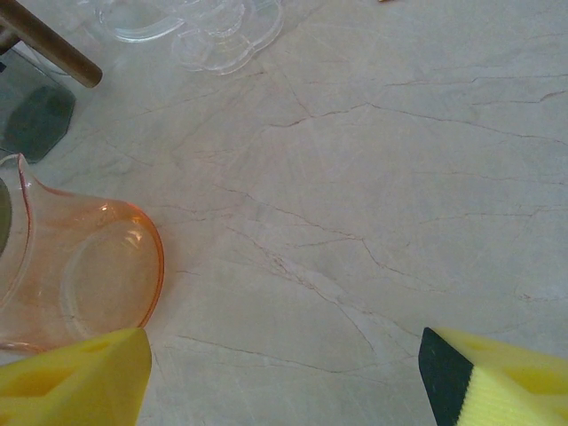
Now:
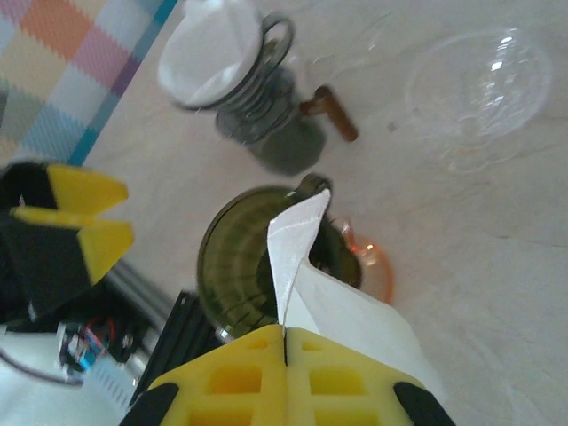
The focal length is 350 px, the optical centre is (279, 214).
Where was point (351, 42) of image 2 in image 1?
out of view
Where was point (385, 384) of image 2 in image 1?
on the gripper
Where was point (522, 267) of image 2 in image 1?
[326, 149]
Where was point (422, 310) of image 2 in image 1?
[224, 258]
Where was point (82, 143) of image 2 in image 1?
out of view
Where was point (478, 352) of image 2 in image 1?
[307, 284]
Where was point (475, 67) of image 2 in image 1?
out of view
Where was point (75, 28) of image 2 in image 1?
out of view
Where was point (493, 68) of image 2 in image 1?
out of view
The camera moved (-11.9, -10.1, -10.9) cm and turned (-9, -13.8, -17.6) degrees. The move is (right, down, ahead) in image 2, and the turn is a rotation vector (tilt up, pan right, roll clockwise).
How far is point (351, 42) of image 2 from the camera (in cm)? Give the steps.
Same point in image 1: out of view, so can't triangulate
Depth ≈ 45.6 cm
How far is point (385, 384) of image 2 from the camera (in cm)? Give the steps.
Same point in image 1: it moves with the camera, so can't triangulate
Depth ≈ 6.2 cm
